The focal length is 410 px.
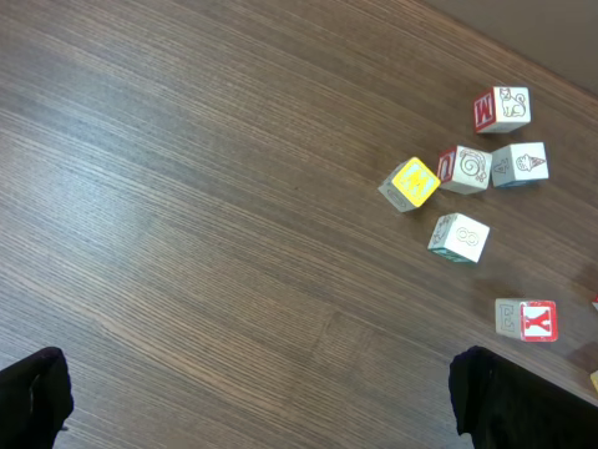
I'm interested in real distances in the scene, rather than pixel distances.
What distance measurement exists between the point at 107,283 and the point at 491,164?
1.104 feet

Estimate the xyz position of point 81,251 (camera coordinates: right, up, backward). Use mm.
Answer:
(-171, -21, -305)

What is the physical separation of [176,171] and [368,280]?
0.594ft

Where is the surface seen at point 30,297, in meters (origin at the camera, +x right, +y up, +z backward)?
(-0.207, -0.056, -0.295)

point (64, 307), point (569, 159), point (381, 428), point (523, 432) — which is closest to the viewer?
point (523, 432)

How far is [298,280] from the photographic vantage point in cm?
33.0

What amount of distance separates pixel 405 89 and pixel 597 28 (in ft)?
0.478

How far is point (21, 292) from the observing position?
294 millimetres

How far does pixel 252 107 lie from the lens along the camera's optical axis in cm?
34.0

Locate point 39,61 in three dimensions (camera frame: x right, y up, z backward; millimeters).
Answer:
(-215, 135, -316)

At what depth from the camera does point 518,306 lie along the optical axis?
32.8cm

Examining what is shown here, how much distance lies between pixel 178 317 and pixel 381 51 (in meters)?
0.287

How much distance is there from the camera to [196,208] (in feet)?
1.060

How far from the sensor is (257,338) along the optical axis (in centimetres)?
31.9

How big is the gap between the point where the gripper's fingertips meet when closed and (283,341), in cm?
23.5

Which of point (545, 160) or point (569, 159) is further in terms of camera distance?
point (569, 159)

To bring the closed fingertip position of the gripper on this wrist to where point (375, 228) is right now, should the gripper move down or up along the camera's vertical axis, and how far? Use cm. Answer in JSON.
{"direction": "up", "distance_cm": 3.0}

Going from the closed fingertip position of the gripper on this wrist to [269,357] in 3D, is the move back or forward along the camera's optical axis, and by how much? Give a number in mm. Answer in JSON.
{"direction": "forward", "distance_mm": 225}

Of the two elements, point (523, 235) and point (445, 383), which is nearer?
point (445, 383)

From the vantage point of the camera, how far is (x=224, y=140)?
1.093 ft

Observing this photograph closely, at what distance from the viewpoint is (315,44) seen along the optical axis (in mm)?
356

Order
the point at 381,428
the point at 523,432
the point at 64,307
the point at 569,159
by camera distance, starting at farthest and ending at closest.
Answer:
the point at 569,159, the point at 381,428, the point at 64,307, the point at 523,432

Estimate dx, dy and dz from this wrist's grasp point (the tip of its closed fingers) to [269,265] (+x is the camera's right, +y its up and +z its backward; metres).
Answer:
(-0.016, 0.001, -0.233)

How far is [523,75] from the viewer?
1.260ft

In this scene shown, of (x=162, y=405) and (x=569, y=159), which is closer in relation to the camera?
(x=162, y=405)

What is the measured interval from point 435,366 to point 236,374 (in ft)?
0.535

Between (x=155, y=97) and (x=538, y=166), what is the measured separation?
0.319 m
